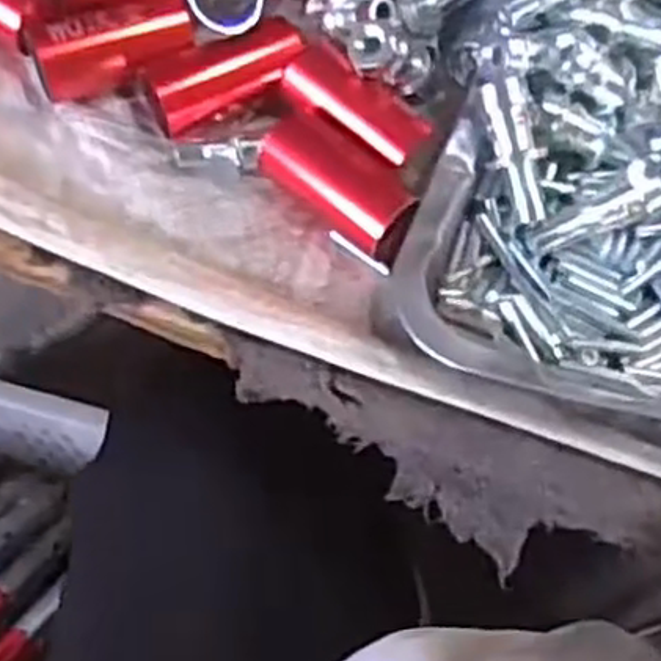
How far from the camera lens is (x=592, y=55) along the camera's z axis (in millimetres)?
375

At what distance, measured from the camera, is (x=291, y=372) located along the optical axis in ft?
1.24

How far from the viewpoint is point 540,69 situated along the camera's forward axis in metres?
0.38

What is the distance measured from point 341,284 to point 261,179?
0.05m

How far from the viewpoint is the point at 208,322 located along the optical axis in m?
0.38

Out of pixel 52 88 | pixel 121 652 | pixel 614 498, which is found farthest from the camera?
pixel 121 652

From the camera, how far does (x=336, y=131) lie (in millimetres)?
392

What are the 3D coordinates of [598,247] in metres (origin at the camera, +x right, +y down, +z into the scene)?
(0.101, -0.031, 0.386)

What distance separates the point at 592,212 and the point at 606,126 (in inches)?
1.40

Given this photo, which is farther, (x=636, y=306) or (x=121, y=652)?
(x=121, y=652)

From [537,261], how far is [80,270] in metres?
0.17

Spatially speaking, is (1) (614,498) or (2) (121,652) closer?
(1) (614,498)

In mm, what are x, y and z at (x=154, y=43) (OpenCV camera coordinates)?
(-68, -111, 407)

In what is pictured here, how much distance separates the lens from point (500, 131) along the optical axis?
37.6 cm

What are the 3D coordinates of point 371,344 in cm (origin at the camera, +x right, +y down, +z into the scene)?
(1.5, 0.5, 37.7)

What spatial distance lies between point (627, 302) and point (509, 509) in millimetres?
91

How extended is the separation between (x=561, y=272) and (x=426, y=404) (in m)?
0.07

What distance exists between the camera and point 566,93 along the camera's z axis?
1.253 ft

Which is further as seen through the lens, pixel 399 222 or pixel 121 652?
pixel 121 652

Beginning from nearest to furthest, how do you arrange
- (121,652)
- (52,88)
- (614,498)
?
1. (614,498)
2. (52,88)
3. (121,652)

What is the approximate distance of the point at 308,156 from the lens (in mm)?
386

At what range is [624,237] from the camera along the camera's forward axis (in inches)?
15.21

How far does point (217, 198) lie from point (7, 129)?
0.09m
